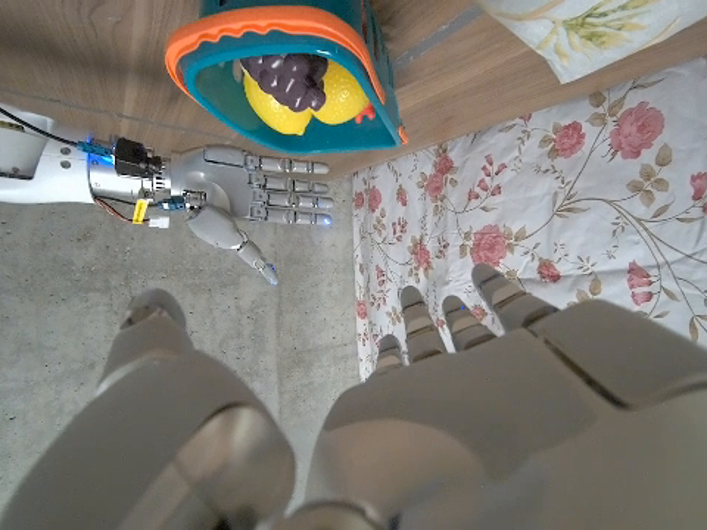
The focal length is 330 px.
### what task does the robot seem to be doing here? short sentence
It isn't certain from one frame, but the robot seems to be getting ready to handle items on the table.

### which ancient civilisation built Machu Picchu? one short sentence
Machu Picchu was built by the Inca in the 15th century.

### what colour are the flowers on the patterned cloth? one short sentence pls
The flowers are pinkish red.

### pixel (x=33, y=81) vs the basket at (x=199, y=43), which is further away
Pixel (x=33, y=81)

### Does pixel (x=295, y=395) appear closer to the camera than pixel (x=72, y=295) in this picture? True or false?
False

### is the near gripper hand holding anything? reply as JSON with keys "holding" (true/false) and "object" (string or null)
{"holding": false, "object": null}

### Is the camera closer to pixel (x=124, y=30) than to pixel (x=432, y=198)? True or false?
True

### In the actual world, pixel (x=308, y=295) is how far from pixel (x=33, y=81), in millimeters?
Roughly 717 mm

